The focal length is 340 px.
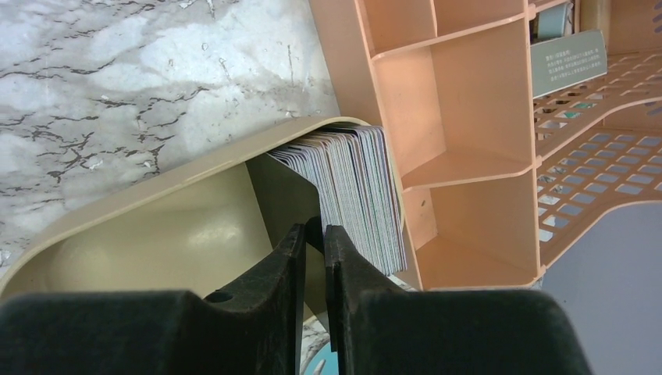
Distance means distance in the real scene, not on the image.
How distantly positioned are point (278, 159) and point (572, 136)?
183 millimetres

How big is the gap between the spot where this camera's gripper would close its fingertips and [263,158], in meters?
0.045

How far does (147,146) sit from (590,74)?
0.290 m

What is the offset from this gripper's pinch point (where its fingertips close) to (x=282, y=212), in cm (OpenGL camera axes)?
(-1.9, 0.7, -2.3)

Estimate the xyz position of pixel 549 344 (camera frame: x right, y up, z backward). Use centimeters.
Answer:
(2.0, -1.4, -3.1)

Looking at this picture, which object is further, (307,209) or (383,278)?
(307,209)

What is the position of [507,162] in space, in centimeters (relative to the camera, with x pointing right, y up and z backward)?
(10.3, 1.6, -19.9)

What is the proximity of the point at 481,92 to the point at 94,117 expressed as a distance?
202 millimetres

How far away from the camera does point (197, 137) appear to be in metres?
0.178

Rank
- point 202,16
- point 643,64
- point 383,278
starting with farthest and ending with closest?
point 643,64
point 202,16
point 383,278

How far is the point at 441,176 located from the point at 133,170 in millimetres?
171

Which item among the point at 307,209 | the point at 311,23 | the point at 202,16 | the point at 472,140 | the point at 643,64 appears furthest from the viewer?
the point at 643,64

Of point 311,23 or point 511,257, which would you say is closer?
point 311,23

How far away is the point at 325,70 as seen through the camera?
0.681 ft

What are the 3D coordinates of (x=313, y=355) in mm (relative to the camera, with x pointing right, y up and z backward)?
(-15, -124, -252)

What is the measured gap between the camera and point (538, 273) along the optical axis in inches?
8.72

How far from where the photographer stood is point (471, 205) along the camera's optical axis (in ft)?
0.807

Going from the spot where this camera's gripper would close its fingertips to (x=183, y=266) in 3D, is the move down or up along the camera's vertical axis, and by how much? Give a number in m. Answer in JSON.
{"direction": "down", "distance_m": 0.024}

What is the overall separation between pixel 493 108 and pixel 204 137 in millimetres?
163

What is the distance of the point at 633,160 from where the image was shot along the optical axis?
0.312 m

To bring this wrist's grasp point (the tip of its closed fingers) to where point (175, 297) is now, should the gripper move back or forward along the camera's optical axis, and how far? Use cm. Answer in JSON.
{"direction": "back", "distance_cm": 11.5}

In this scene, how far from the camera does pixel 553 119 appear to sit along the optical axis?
0.789ft

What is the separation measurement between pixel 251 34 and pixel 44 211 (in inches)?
5.14

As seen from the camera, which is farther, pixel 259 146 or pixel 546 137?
pixel 546 137

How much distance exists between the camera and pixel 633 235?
37.7cm

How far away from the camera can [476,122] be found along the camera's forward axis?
209 mm

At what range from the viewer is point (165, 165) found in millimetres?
173
